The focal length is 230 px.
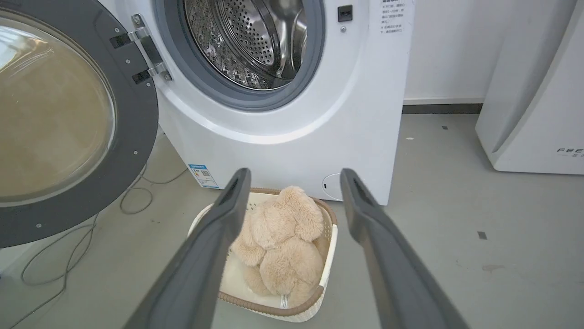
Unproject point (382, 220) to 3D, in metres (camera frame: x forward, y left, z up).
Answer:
(0.084, -0.034, -0.022)

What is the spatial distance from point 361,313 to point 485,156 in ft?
2.048

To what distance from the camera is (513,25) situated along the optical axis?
52.3 centimetres

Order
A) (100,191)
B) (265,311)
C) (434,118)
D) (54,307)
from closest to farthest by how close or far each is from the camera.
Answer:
(265,311), (100,191), (54,307), (434,118)

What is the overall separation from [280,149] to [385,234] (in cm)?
48.9

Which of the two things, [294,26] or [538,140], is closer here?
[538,140]

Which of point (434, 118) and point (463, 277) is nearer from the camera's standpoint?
point (463, 277)

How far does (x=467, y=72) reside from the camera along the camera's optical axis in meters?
0.774

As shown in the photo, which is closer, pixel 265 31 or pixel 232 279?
pixel 232 279

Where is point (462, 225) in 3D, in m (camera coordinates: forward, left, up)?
(0.552, -0.433, -0.159)

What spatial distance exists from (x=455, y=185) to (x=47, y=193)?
953 millimetres

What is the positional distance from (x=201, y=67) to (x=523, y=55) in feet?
2.494

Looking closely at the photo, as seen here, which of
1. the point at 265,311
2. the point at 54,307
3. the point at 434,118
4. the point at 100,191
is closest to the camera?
the point at 265,311

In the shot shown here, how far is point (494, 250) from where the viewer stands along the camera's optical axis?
1.615 feet

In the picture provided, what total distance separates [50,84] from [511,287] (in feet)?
3.095

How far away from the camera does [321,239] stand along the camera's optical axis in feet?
1.561

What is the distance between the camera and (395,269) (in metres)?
0.067

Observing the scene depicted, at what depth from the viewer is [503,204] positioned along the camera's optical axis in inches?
22.36

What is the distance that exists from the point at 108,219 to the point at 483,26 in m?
1.446

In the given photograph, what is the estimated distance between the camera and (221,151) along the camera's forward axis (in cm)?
62.7

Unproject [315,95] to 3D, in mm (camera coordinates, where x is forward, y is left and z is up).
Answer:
(457, -51, 136)

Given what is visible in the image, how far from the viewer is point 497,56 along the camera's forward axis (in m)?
0.713

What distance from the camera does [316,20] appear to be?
36.5 cm
